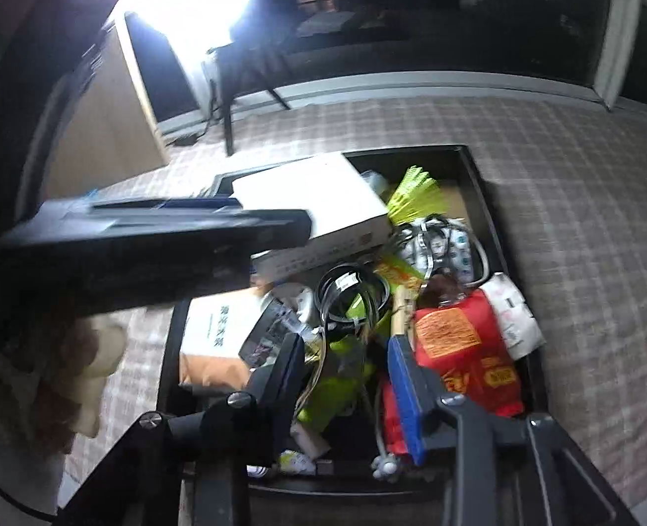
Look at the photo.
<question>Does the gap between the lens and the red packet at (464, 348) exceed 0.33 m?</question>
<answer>No</answer>
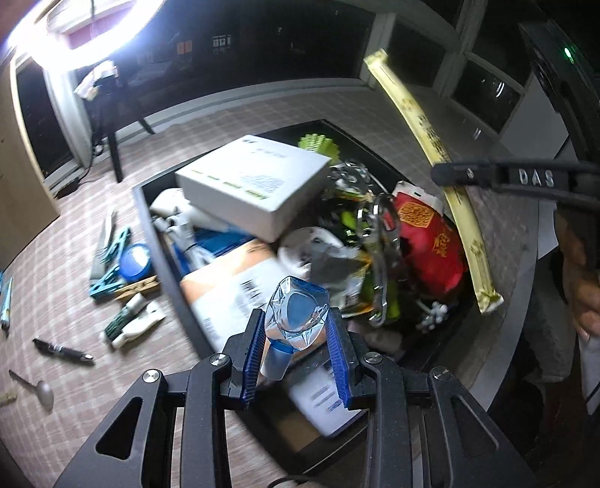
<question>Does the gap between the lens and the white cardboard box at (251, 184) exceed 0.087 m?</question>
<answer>Yes</answer>
